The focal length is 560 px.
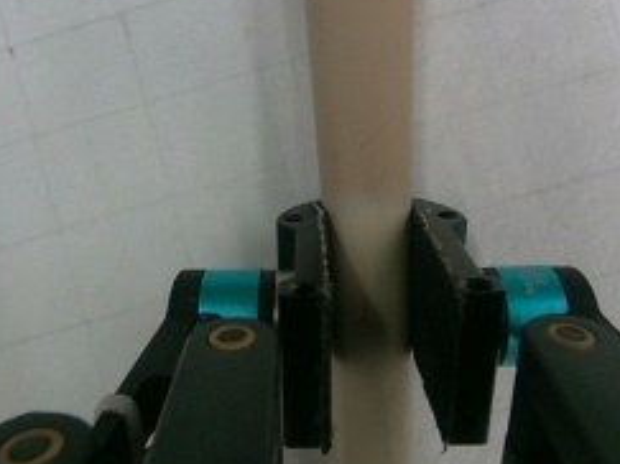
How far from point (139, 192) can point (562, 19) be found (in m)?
0.09

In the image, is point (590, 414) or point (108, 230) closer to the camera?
point (590, 414)

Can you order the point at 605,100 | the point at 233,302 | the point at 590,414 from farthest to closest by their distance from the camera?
the point at 605,100
the point at 233,302
the point at 590,414

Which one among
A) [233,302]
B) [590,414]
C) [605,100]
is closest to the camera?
[590,414]

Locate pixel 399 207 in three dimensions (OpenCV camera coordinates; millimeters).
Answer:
(14, -4, 85)

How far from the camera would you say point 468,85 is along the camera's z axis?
11.1 centimetres

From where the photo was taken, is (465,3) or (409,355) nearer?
(409,355)

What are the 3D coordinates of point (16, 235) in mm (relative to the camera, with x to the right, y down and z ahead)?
(-61, 1, 114)

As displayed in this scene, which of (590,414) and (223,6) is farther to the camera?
(223,6)

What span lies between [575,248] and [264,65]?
72mm

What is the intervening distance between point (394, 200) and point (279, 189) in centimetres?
3.4

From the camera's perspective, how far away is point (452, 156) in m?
0.11

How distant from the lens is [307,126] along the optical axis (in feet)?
0.37

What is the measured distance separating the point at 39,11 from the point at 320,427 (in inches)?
3.94

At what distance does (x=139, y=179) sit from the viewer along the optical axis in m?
0.11

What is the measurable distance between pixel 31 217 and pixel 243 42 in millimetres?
57

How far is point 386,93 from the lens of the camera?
0.08 meters

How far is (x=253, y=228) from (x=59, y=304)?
0.141 feet

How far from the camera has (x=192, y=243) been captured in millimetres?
113

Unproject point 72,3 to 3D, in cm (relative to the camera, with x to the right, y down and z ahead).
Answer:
(-4.9, -4.7, 11.4)

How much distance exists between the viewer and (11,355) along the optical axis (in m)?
0.11

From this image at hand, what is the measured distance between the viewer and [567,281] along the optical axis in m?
0.08

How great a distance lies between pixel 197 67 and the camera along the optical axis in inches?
4.44
